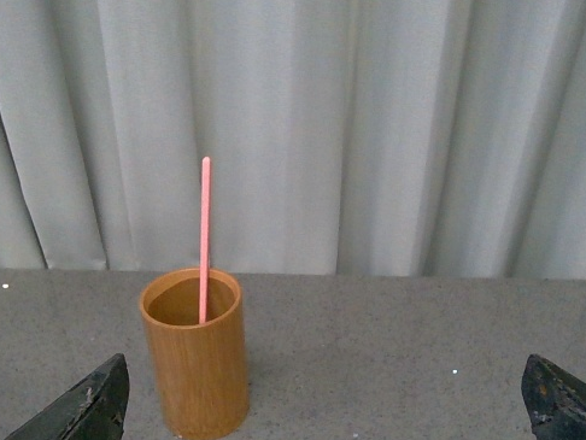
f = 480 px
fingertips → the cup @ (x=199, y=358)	0.280 metres
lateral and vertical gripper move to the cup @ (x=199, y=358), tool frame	left by 0.067 metres, down by 0.180 metres
